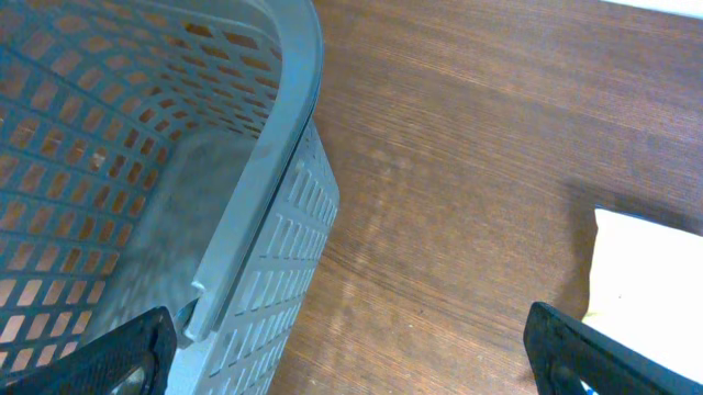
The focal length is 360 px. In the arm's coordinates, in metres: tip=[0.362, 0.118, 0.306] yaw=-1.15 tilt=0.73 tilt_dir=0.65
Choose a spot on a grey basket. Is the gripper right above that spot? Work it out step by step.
Grey basket: at (169, 192)
Going straight down, the gripper lands at: (406, 297)
Gap right in the image ~ -0.285 m
Gap up in the image ~ 0.121 m
Image right, in the arm's axes = (cos(yaw), sin(yaw)) = (cos(-1.15), sin(-1.15)) = (0.408, -0.913)
Image up, in the arm's axes = (-sin(yaw), cos(yaw)) = (0.913, 0.408)
Move = gap right * image right + gap up * image up = -0.285 * (0.408, -0.913) + 0.121 * (0.913, 0.408) = (-0.006, 0.310) m
New position = tip + move = (0.362, 0.118) + (-0.006, 0.310) = (0.356, 0.428) m
Distance to move = sqrt((-0.006)**2 + 0.310**2) = 0.310 m
Lined up (within 0.02 m)? 0.310 >= 0.02, so no
